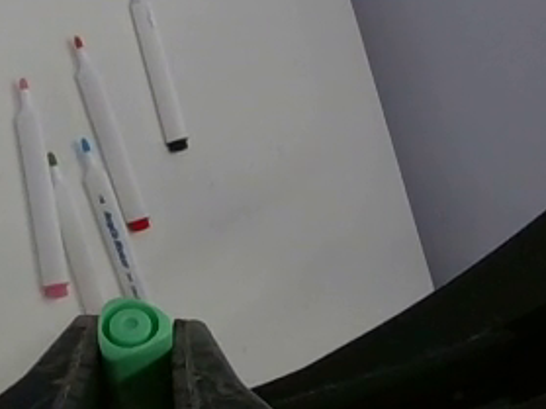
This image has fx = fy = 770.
**Can you tell if the surface at 104,63 is closer to the camera than the surface at 304,106? Reply YES or NO.**
YES

**Can you tell if the surface at 419,16 is closer to the camera than the surface at 359,290? Reply YES or NO.**
NO

**Can you tell if the surface at 100,6 is closer to the camera than the surface at 513,65? Reply YES or NO.**
YES

**Please compute the straight-line distance between the surface at 359,290 and the surface at 304,106. No need to be exact.**
15 cm

**Depth reading at the surface at 71,276? No need to be exact.**
38 cm

**distance from the surface at 513,65 to the surface at 104,63? No need to be exact.**
42 cm

**Measure how far the surface at 71,276 and the surface at 100,6 are from each other. No need to be exact.**
16 cm

